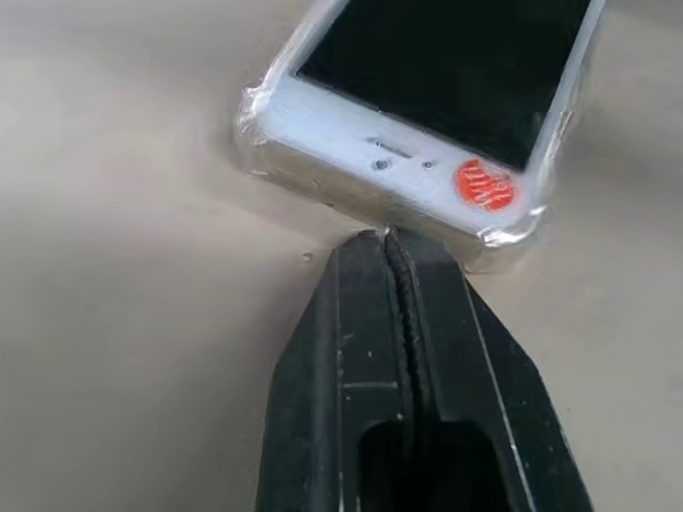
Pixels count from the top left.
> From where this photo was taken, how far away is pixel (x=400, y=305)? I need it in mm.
Approx. 71 millimeters
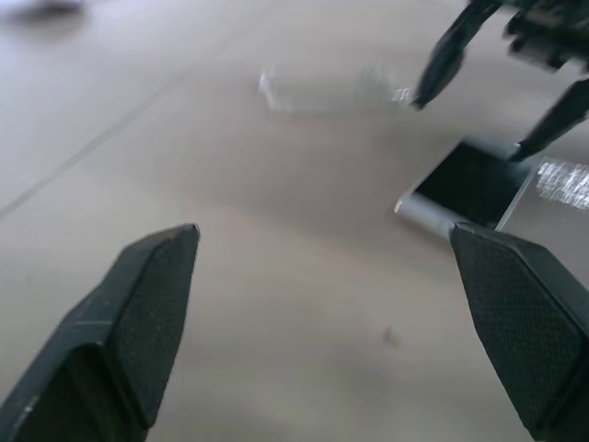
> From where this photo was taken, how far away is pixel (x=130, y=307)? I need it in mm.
Approx. 61 millimeters
